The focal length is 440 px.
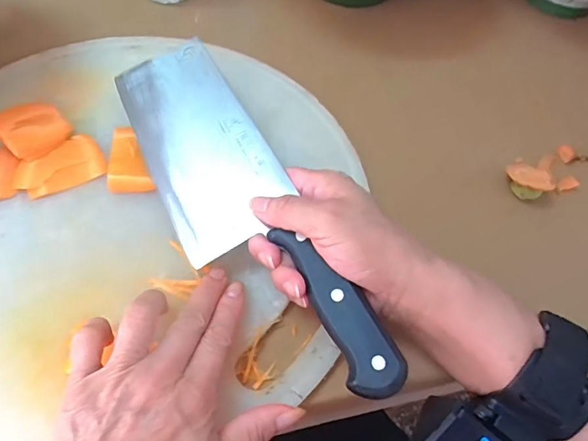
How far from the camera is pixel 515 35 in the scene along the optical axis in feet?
1.519

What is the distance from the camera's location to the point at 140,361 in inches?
8.51

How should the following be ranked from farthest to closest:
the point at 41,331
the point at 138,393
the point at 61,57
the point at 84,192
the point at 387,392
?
the point at 61,57
the point at 84,192
the point at 41,331
the point at 387,392
the point at 138,393

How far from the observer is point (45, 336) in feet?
0.832

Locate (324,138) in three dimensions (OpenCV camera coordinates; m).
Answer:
(0.024, -0.067, 0.360)

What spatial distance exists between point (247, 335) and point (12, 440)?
0.139m

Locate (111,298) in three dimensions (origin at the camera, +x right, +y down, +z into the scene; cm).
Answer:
(-11.6, 5.0, 27.1)

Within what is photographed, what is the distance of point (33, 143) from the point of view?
0.311 metres

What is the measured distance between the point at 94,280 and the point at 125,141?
0.116m

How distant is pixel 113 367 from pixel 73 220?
0.127 metres

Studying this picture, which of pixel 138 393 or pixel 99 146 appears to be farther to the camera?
pixel 99 146

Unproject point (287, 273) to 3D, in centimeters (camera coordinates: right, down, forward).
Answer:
(-0.4, 3.1, 25.7)

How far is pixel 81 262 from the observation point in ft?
0.915

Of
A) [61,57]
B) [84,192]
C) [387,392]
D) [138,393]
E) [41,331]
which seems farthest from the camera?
[61,57]

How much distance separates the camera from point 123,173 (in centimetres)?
31.4

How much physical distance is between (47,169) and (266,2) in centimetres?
28.8

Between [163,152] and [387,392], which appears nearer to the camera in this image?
[387,392]

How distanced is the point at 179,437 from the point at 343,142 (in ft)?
0.807

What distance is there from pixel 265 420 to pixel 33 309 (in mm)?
157

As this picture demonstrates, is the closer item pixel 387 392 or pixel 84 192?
pixel 387 392

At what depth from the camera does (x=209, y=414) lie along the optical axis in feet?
0.701

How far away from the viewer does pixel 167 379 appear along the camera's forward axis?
0.213m

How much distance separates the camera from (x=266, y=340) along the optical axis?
0.282 meters
